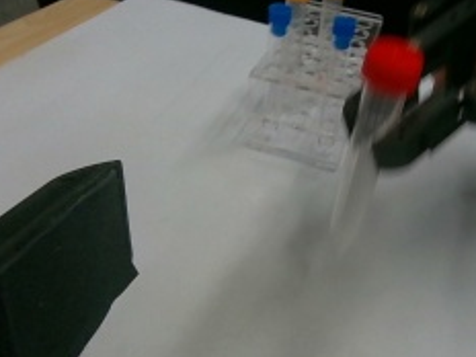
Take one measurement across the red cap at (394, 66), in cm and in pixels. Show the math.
True size ≈ 2.1 cm
Endpoints: (365, 56), (421, 75)
Apparent size = √((421 − 365)² + (75 − 56)²) = 59 px
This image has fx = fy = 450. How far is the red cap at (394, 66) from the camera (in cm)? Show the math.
Depth = focal length × true size ÷ apparent size = 450 × 2.1 ÷ 59 = 16.0 cm
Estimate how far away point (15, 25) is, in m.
0.527
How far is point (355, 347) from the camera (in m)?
0.255
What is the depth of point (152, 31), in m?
0.514
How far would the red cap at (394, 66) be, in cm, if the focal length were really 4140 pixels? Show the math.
Depth = focal length × true size ÷ apparent size = 4140 × 2.1 ÷ 59 = 147.4 cm
